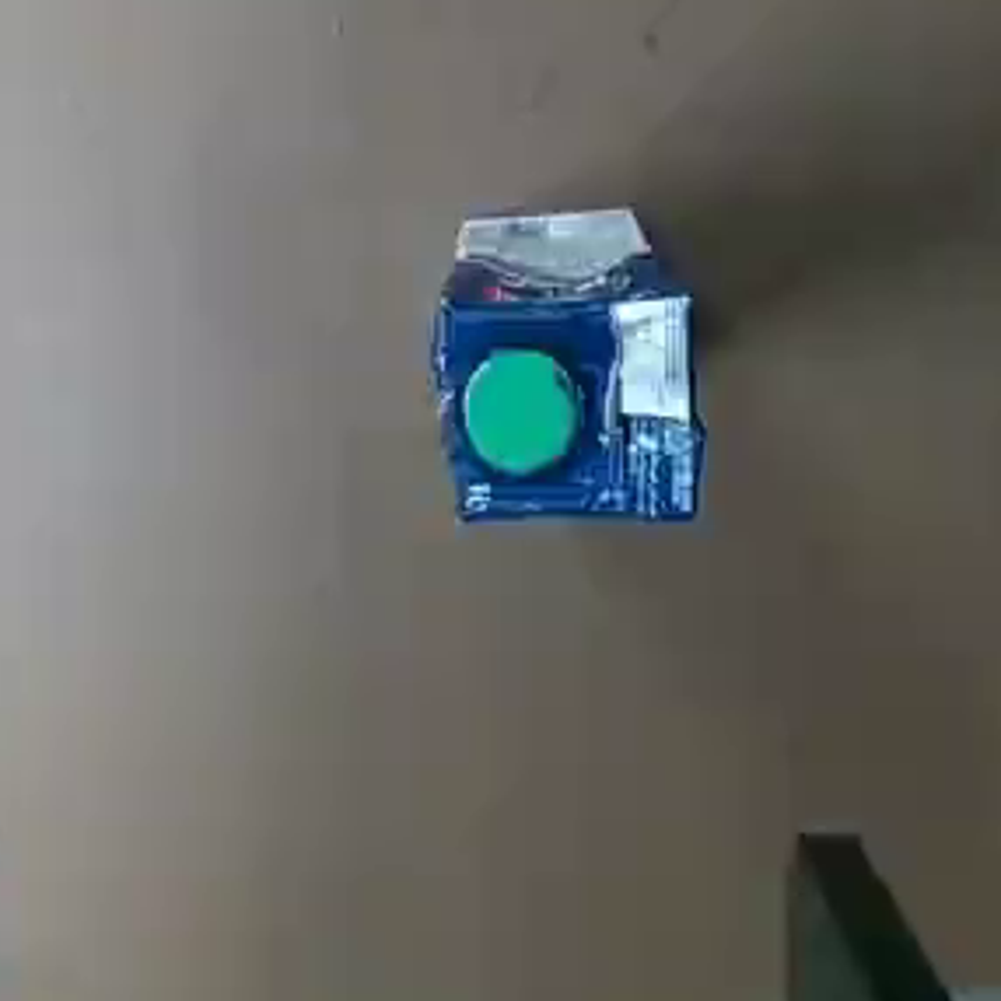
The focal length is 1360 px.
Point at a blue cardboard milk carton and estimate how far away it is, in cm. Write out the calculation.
Location: (558, 344)
Endpoints: (435, 365), (691, 365)
Apparent span = 691 − 435 = 256 px
Actual span ≈ 7.3 cm
Depth = focal length × actual span ÷ apparent span = 1360 × 7.3 ÷ 256 = 38.8 cm
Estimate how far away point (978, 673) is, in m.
0.60
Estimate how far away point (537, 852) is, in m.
0.62
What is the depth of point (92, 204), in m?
0.57
